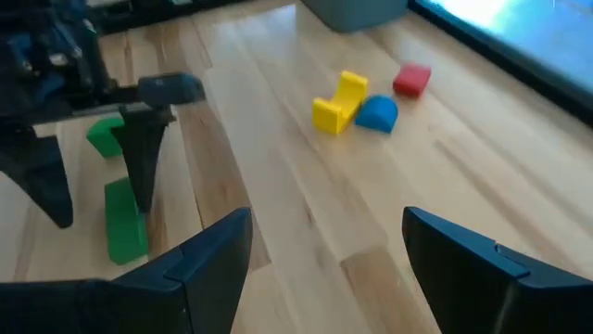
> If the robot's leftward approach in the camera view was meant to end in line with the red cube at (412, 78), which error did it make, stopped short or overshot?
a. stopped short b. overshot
b
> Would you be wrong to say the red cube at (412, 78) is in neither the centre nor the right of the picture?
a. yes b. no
a
